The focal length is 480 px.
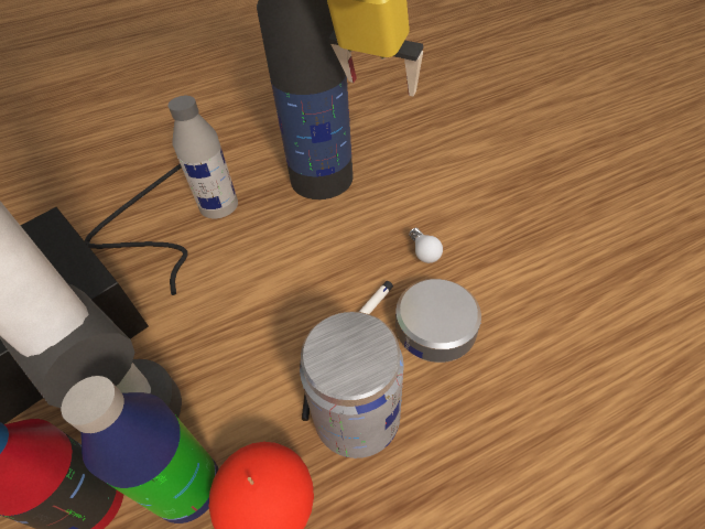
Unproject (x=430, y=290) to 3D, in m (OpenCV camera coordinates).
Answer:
(0.080, 0.027, 0.494)

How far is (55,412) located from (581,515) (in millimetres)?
486

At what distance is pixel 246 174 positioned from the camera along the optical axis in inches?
26.89

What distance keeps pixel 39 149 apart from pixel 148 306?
0.402 m

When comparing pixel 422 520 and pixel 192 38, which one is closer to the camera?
pixel 422 520

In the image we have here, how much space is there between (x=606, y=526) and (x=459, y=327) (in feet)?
0.642

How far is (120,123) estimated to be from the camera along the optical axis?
0.782 m

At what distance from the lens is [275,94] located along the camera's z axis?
21.40 inches

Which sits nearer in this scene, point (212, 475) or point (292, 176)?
point (212, 475)

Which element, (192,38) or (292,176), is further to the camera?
(192,38)

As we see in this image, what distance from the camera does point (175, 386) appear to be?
459 millimetres

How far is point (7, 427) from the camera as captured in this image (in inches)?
12.56

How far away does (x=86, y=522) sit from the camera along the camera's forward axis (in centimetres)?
37.7

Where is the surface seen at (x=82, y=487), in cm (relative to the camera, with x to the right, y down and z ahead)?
(-20.2, 16.7, 35.7)

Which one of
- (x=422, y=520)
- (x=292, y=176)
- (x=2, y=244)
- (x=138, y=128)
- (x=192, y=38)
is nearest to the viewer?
(x=2, y=244)

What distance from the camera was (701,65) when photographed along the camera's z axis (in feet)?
2.643

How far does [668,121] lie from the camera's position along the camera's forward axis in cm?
71.2

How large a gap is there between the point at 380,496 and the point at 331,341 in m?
0.150

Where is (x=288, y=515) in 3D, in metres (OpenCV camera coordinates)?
(-0.046, 0.180, 0.343)

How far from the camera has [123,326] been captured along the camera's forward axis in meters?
0.499

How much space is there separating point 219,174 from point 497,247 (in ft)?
1.143

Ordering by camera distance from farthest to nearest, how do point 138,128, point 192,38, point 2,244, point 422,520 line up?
point 192,38, point 138,128, point 422,520, point 2,244

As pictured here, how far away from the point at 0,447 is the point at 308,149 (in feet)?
1.356
